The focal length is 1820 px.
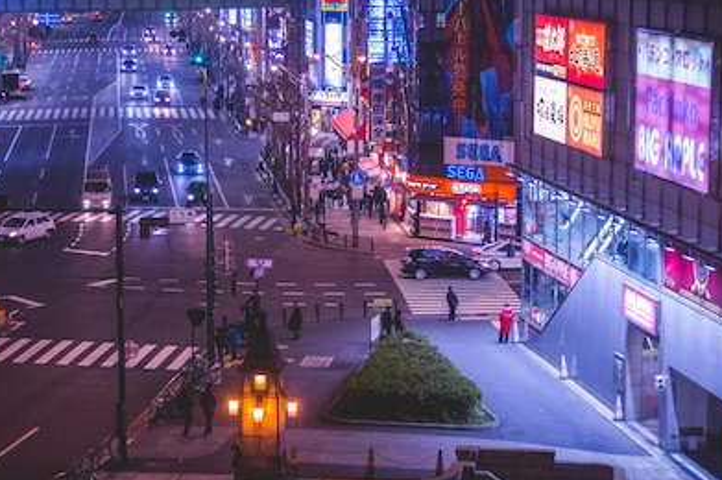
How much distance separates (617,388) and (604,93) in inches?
325

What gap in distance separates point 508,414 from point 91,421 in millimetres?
11823

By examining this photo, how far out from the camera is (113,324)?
66243mm

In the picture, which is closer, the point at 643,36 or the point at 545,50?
the point at 643,36

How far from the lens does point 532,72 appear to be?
59577 mm

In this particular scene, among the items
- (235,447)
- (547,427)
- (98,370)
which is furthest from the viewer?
(98,370)

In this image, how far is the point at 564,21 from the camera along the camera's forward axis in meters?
54.5

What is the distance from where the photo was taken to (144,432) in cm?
4825

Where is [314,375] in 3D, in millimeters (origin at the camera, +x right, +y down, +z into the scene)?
(-1394, 4100, 54872)

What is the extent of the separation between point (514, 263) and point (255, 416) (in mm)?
39307

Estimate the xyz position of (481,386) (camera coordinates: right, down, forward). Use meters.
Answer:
(3.49, 4.27, 53.03)

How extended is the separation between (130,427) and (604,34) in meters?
17.0

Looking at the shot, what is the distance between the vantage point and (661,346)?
155ft

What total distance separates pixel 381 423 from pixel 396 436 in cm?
108

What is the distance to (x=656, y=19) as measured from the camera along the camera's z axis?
4667cm

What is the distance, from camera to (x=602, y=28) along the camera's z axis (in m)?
50.8

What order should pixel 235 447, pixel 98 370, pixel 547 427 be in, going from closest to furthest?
pixel 235 447 → pixel 547 427 → pixel 98 370

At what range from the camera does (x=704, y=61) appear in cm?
4315

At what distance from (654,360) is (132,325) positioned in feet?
76.3

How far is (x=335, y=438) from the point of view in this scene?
1828 inches

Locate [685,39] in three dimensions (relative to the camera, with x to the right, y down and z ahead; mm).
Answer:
(7832, -4832, 44212)

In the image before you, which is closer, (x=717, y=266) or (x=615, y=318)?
(x=717, y=266)
